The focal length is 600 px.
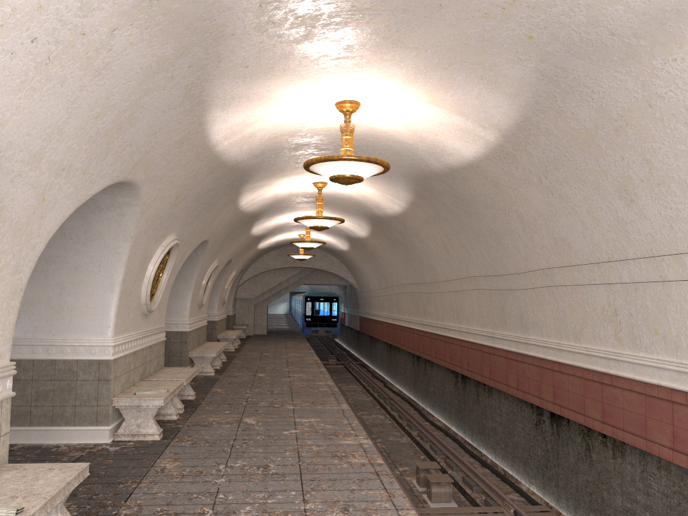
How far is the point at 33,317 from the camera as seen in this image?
705 centimetres

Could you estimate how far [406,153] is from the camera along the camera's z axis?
28.2 feet

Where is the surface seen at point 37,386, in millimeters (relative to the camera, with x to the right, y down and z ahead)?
(-3597, 1512, 7002)

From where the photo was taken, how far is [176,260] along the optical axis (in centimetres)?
999

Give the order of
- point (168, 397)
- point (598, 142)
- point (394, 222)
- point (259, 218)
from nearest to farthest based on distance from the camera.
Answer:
point (598, 142) → point (168, 397) → point (394, 222) → point (259, 218)

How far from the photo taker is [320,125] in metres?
7.77

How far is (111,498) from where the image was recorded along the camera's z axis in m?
5.12

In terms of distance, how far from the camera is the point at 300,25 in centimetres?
477

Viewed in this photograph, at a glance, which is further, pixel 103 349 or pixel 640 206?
pixel 103 349

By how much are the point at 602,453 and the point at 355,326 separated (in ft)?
70.8

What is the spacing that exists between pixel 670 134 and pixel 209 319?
16.2 metres

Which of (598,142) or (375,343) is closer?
(598,142)

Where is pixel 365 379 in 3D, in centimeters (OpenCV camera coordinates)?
(70, 405, 1980)

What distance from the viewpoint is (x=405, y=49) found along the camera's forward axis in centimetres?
538

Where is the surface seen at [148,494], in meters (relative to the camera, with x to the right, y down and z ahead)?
(-1.72, 2.08, 5.24)

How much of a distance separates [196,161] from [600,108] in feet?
14.4

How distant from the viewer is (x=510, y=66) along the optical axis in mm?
5154

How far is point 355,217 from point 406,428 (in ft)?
17.4

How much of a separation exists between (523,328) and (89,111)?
676cm

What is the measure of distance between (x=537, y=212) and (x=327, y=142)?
317 centimetres

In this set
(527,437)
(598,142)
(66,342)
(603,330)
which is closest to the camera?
(598,142)

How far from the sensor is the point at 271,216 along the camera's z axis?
1504cm

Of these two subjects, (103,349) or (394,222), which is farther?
(394,222)
